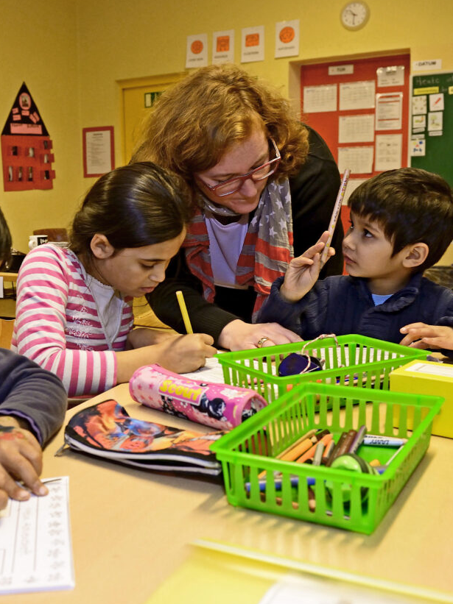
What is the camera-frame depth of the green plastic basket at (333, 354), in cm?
124.6
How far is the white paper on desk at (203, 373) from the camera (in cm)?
136.8
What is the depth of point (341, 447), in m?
0.900
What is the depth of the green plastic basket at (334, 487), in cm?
83.7
